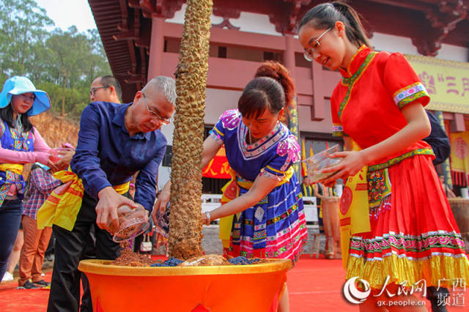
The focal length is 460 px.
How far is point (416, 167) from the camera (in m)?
1.77
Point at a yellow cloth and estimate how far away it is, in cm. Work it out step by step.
Location: (353, 209)
Edges: (346, 268), (359, 148)
Size in the image = sqrt((359 - 346)**2 + (268 - 148)**2) = 121 px
Physical size ~ 50.2 cm
Distance from the camera = focal length * physical size / size in the image = 460 * 50.2 / 121 = 190.8 cm
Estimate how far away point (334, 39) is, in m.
1.92
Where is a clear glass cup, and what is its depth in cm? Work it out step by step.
Location: (321, 164)
Edges: (308, 177), (338, 145)
Size in the image = sqrt((338 - 308)**2 + (177 - 145)**2) = 44 px
Physical size ~ 16.6 cm
Distance from the camera = focal length * physical size / size in the image = 460 * 16.6 / 44 = 173.5 cm
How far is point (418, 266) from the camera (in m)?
1.71
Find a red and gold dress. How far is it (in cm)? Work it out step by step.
Location: (395, 179)
Edges: (364, 45), (428, 285)
Size in the image = sqrt((428 - 364)**2 + (285 - 45)**2) = 248 px
Physical size ~ 95.4 cm
Distance from the camera = focal length * physical size / size in the image = 460 * 95.4 / 248 = 177.0 cm
